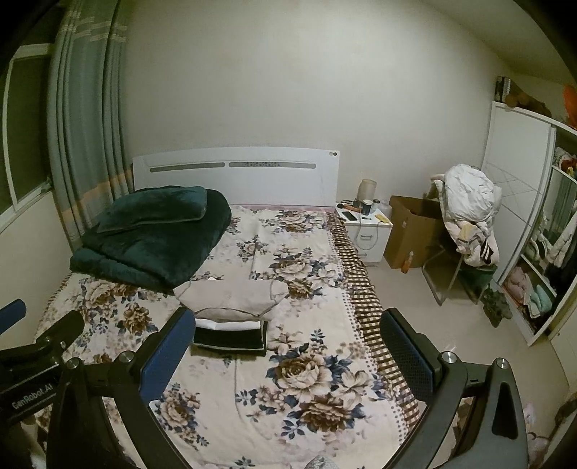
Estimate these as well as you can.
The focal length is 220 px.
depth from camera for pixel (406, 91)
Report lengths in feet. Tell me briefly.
4.3 feet from the camera.

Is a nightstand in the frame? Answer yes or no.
Yes.

